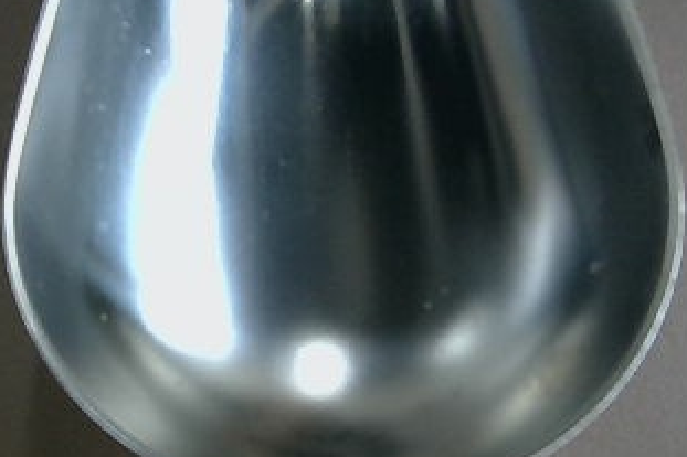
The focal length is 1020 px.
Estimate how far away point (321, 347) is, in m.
0.147
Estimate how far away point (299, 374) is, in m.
0.145
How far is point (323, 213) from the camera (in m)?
0.153
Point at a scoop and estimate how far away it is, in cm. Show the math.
Pixel: (343, 190)
Opposite edges: (20, 306), (666, 306)
Apparent size = 666 - 20 = 646 px
True size ≈ 9.1 cm
Depth = focal length × true size / apparent size = 1020 × 9.1 / 646 = 14.4 cm
